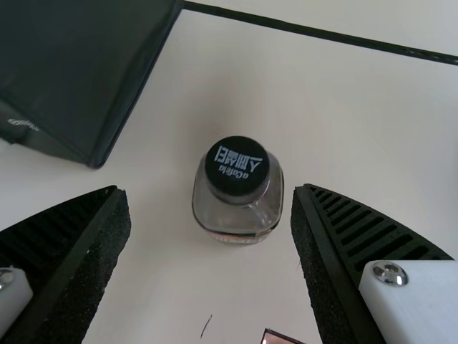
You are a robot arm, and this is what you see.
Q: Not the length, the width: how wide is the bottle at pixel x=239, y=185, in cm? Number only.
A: 6.2
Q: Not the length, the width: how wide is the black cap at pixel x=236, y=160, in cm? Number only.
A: 3.6
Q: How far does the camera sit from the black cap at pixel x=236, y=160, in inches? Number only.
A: 6.3
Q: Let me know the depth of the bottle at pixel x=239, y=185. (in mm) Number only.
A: 156
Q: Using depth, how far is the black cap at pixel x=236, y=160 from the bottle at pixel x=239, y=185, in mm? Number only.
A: 15
